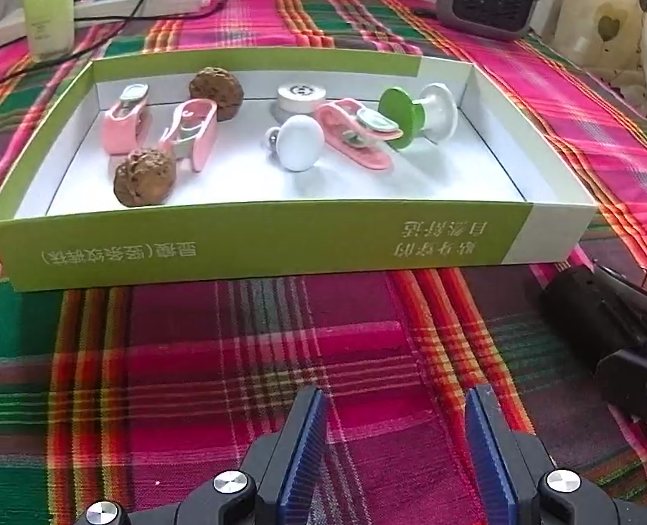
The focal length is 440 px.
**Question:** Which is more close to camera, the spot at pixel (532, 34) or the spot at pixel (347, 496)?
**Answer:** In the depth comparison of the spot at pixel (532, 34) and the spot at pixel (347, 496), the closer one is the spot at pixel (347, 496).

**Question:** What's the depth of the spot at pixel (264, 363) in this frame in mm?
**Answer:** The depth at the spot at pixel (264, 363) is 140 millimetres.

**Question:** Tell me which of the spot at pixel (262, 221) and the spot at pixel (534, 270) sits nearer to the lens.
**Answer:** Checking the spot at pixel (262, 221) against the spot at pixel (534, 270), the one with less depth is the spot at pixel (262, 221).

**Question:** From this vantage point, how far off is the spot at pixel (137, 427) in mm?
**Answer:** The distance between the lens and the spot at pixel (137, 427) is 120 millimetres.

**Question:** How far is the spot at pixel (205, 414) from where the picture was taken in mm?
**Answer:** The range from the camera to the spot at pixel (205, 414) is 126 millimetres.

